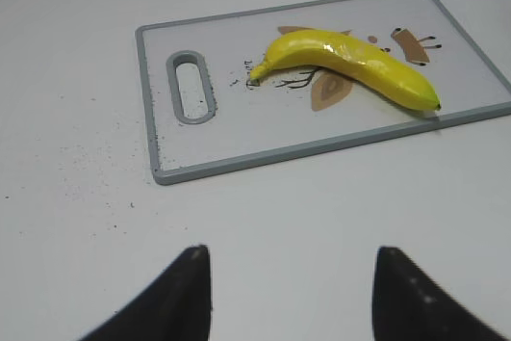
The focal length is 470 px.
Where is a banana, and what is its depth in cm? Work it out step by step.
Pixel: (337, 52)
Edges: (267, 51), (428, 80)
Size in the image = √((428 - 267)² + (80 - 51)²) = 164 px
Physical size ≈ 15.6 cm
Depth = focal length · physical size / size in the image = 470 · 15.6 / 164 = 44.7 cm
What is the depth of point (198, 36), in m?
0.519
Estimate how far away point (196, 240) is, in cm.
36.4
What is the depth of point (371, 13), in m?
0.541
